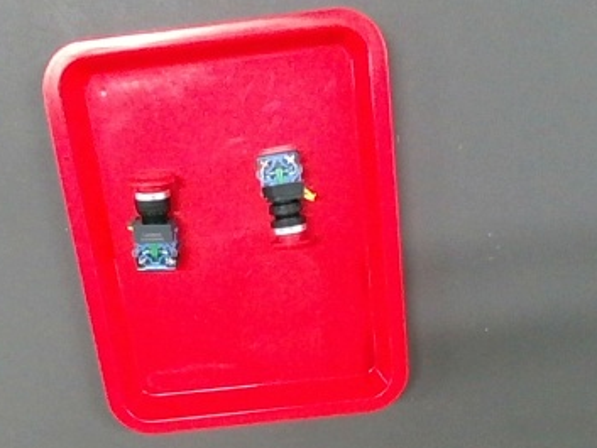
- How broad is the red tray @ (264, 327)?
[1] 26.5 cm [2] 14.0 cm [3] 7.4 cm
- 1
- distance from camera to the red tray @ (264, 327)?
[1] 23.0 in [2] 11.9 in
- 1
